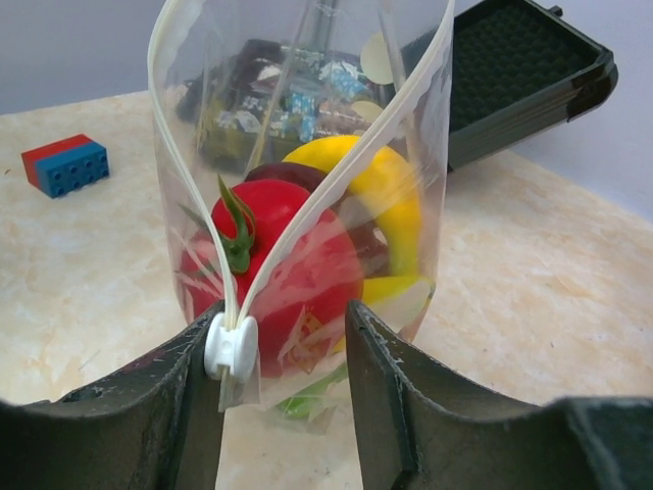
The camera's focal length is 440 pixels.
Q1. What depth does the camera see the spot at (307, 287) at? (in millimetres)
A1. 148 millimetres or so.

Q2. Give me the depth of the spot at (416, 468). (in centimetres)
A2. I'd estimate 7.2 centimetres.

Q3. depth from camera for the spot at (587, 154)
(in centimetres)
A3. Somewhere near 66.2 centimetres.

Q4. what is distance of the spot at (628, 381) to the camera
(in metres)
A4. Depth: 0.376 metres.

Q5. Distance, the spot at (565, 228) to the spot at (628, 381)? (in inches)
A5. Close to 8.7 inches.

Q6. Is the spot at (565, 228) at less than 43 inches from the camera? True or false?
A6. True

